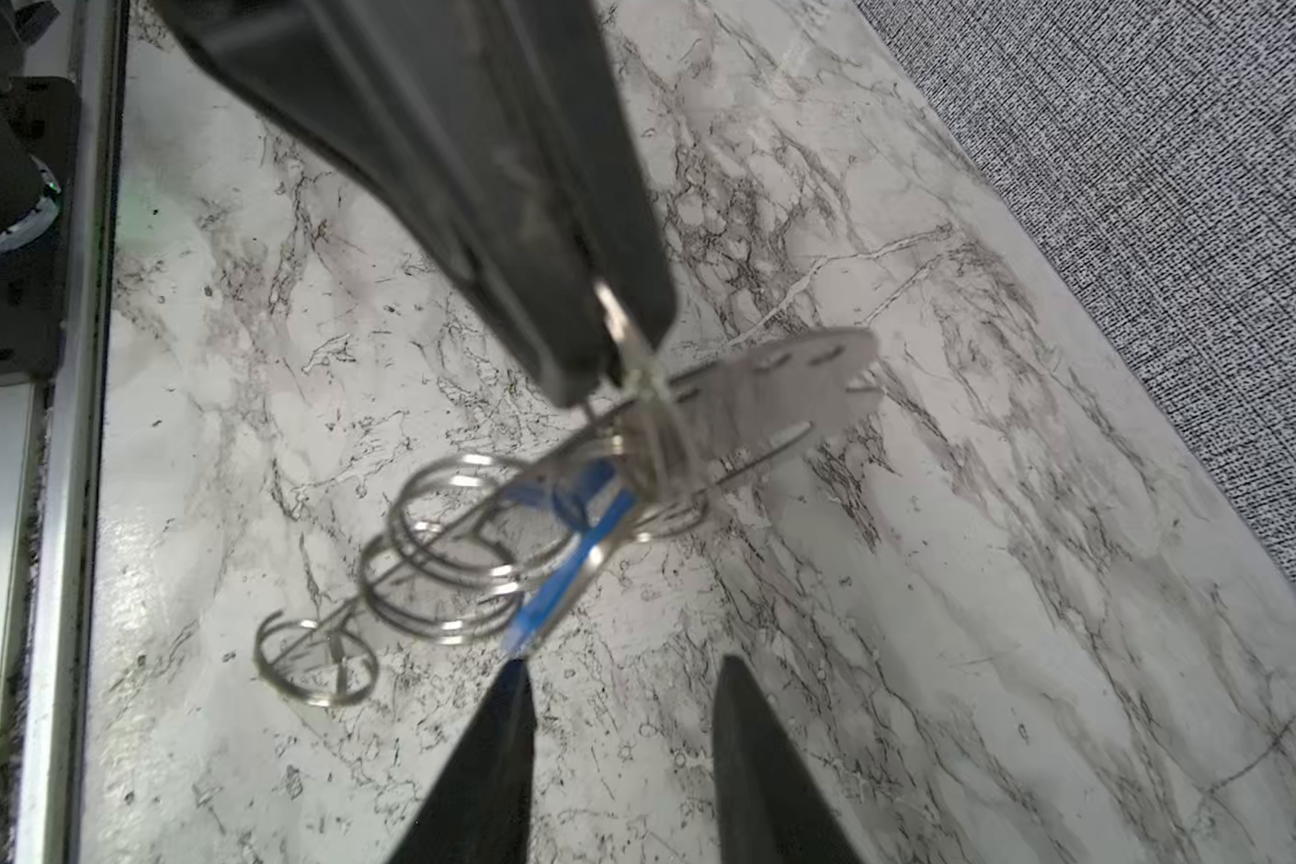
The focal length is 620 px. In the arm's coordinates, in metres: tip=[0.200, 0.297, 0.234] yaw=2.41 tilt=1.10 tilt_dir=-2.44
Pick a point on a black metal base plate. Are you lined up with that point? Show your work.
Black metal base plate: pixel (14, 299)
Going straight down, the gripper lands at: (489, 767)
Gap right in the picture ~ -0.261 m
Gap up in the picture ~ 0.184 m
Picture right, in the arm's axes = (cos(yaw), sin(yaw)) = (cos(2.41), sin(2.41)) = (-0.744, 0.668)
Picture up, in the arm's axes = (-sin(yaw), cos(yaw)) = (-0.668, -0.744)
Move = gap right * picture right + gap up * picture up = -0.261 * (-0.744, 0.668) + 0.184 * (-0.668, -0.744) = (0.071, -0.311) m
Goal = tip + move = (0.200, 0.297) + (0.071, -0.311) = (0.271, -0.014) m
Length of the move = sqrt(0.071**2 + (-0.311)**2) = 0.319 m
Lined up (within 0.02 m)? 0.319 >= 0.02, so no
